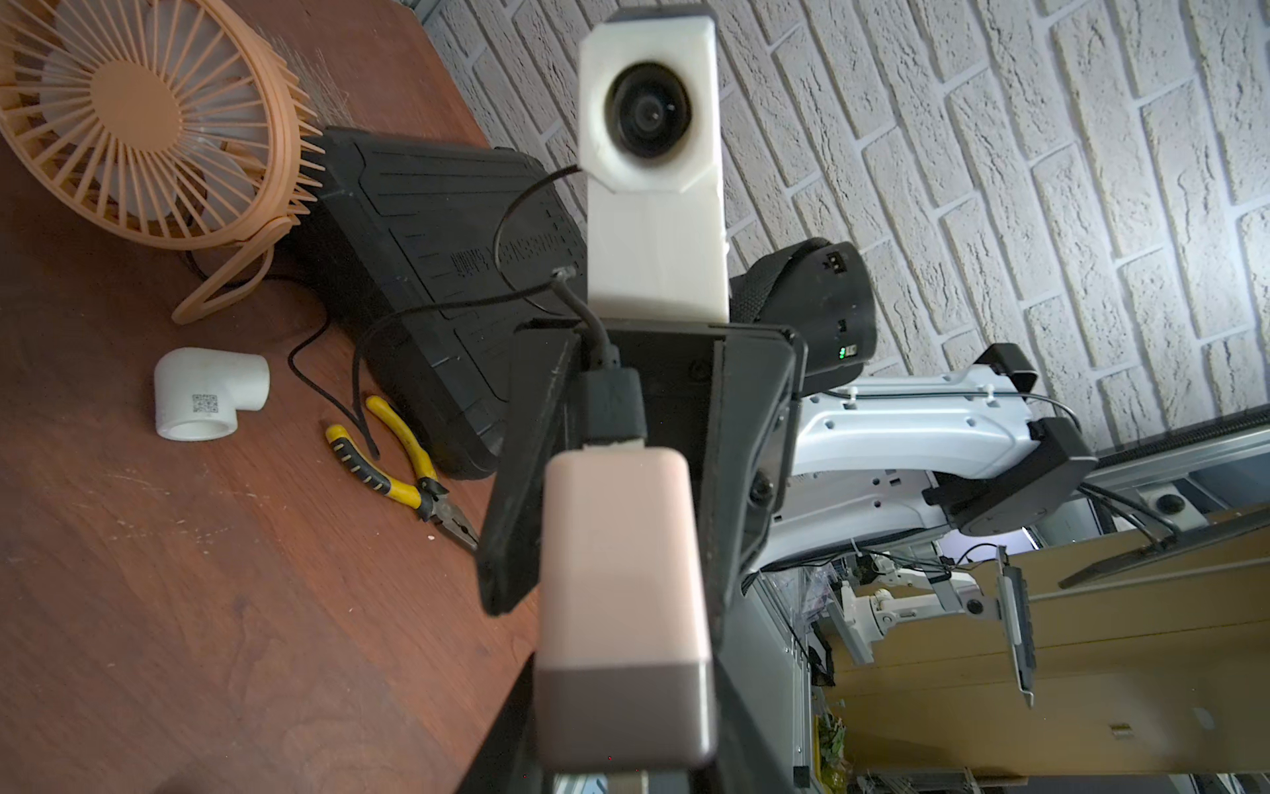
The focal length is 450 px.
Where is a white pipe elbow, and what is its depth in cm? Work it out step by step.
Pixel: (210, 390)
Edge pixels: (211, 349), (211, 439)
Apparent span = 439 - 349 = 90 px
Actual span ~ 4.9 cm
Depth = focal length * actual span / apparent span = 450 * 4.9 / 90 = 24.5 cm
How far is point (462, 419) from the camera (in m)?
0.34
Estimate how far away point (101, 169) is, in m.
0.23
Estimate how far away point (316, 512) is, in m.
0.30
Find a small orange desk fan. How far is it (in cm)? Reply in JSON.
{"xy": [147, 122], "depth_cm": 22.5}
